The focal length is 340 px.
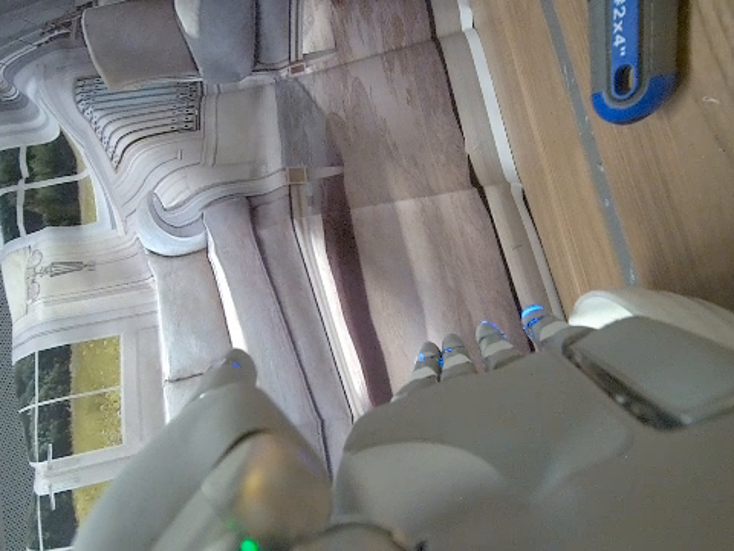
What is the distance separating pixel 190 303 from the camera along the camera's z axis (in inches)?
20.70

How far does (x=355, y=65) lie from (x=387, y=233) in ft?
0.857

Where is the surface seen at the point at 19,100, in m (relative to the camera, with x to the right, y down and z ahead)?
(-0.635, -0.294, 0.700)

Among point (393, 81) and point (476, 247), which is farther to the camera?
point (393, 81)

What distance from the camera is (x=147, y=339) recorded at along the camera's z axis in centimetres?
56.8

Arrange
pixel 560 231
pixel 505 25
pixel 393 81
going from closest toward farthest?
1. pixel 560 231
2. pixel 505 25
3. pixel 393 81

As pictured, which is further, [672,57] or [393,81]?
[393,81]

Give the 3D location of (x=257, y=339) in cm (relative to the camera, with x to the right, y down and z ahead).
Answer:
(-14.0, 7.7, 45.3)

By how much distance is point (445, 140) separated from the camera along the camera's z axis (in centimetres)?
45.8

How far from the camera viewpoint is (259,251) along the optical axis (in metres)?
0.425

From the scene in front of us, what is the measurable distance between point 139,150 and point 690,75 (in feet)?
1.894

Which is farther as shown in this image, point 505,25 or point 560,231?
point 505,25

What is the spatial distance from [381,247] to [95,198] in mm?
554

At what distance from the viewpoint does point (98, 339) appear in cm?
56.9

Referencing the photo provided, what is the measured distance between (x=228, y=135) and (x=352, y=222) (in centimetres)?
22.1

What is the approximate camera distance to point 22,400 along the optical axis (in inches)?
22.78

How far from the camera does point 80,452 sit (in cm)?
52.5

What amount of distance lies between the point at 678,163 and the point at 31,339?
819mm

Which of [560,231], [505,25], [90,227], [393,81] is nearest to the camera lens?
[560,231]

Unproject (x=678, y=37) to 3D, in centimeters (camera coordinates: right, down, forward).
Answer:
(14.0, -9.8, 14.4)

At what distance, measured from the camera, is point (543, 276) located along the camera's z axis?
0.379 meters

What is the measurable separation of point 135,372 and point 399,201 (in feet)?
1.563

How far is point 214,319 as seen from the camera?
0.506 m
